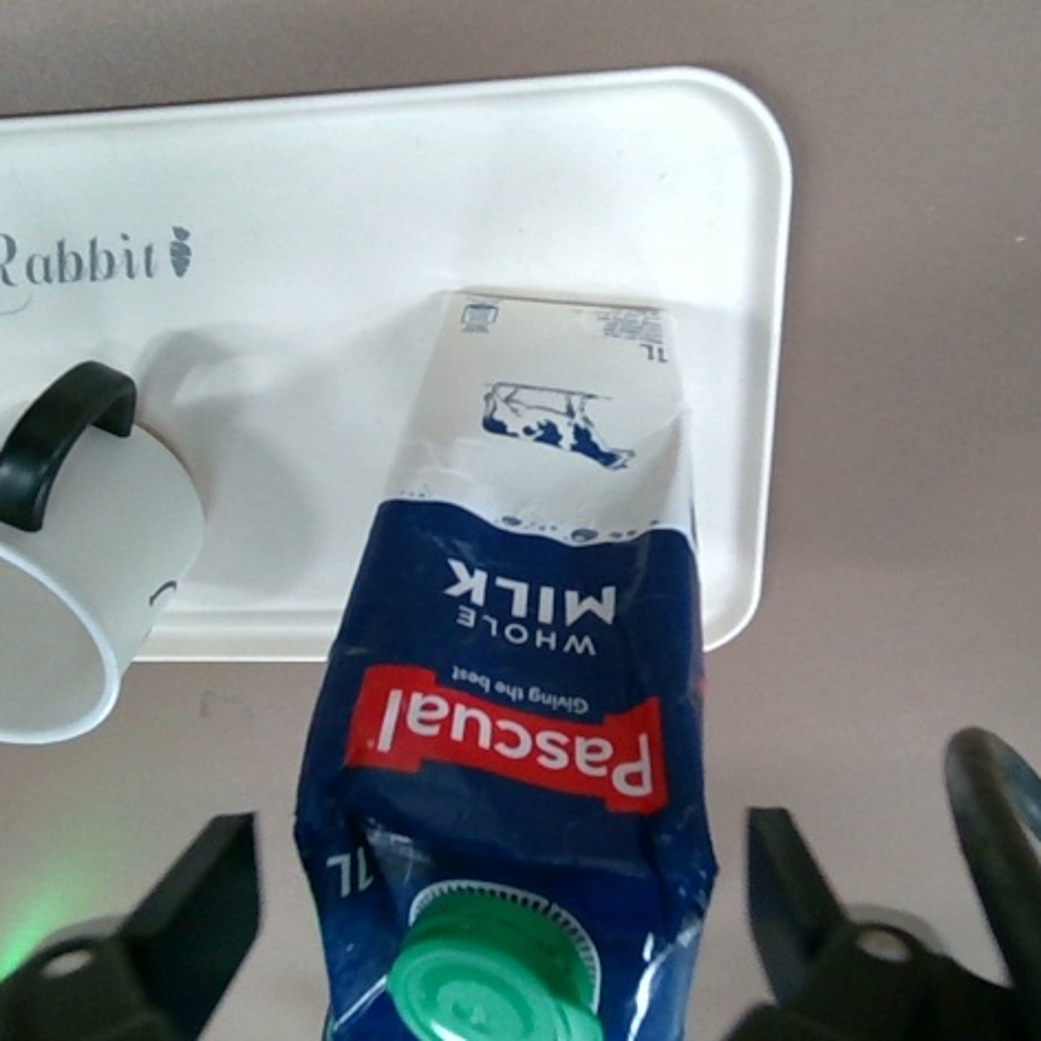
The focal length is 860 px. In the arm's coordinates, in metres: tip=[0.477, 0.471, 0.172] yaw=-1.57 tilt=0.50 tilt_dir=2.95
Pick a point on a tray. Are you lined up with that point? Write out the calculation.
Tray: at (290, 226)
Going straight down, the gripper lands at: (570, 413)
Offset right in the image ≈ -0.088 m
Offset up in the image ≈ 0.065 m
Image right, in the arm's axes = (cos(yaw), sin(yaw)) = (cos(-1.57), sin(-1.57)) = (0.001, -1.000)
Image up, in the arm's axes = (-sin(yaw), cos(yaw)) = (1.000, 0.001)
Move = offset right × image right + offset up × image up = -0.088 × (0.001, -1.000) + 0.065 × (1.000, 0.001) = (0.065, 0.088) m
Target = tip + move = (0.477, 0.471) + (0.065, 0.088) = (0.542, 0.559) m
Length of the move = √(0.065² + 0.088²) = 0.109 m
Lined up (within 0.02 m)? 0.109 ≥ 0.02, so no
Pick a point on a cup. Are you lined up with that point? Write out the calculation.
Cup: at (27, 603)
Going straight down, the gripper lands at: (570, 413)
Offset right in the image ≈ -0.177 m
Offset up in the image ≈ -0.043 m
Image right, in the arm's axes = (cos(yaw), sin(yaw)) = (cos(-1.57), sin(-1.57)) = (0.001, -1.000)
Image up, in the arm's axes = (-sin(yaw), cos(yaw)) = (1.000, 0.001)
Move = offset right × image right + offset up × image up = -0.177 × (0.001, -1.000) + (-0.043) × (1.000, 0.001) = (-0.043, 0.177) m
Target = tip + move = (0.477, 0.471) + (-0.043, 0.177) = (0.434, 0.648) m
Length of the move = √((-0.043)² + 0.177²) = 0.182 m
Lined up (within 0.02 m)? 0.182 ≥ 0.02, so no
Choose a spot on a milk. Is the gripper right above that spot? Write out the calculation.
Milk: at (530, 642)
Going straight down, the gripper lands at: (570, 413)
Offset right in the image ≈ 0.003 m
Offset up in the image ≈ 0.029 m, after correcting for the viewing angle (in raw pixels, the point is below the landing spot)
Image right, in the arm's axes = (cos(yaw), sin(yaw)) = (cos(-1.57), sin(-1.57)) = (0.001, -1.000)
Image up, in the arm's axes = (-sin(yaw), cos(yaw)) = (1.000, 0.001)
Move = offset right × image right + offset up × image up = 0.003 × (0.001, -1.000) + 0.029 × (1.000, 0.001) = (0.029, -0.003) m
Target = tip + move = (0.477, 0.471) + (0.029, -0.003) = (0.506, 0.468) m
Length of the move = √(0.029² + (-0.003)²) = 0.029 m
Lined up (within 0.02 m)? 0.029 ≥ 0.02, so no
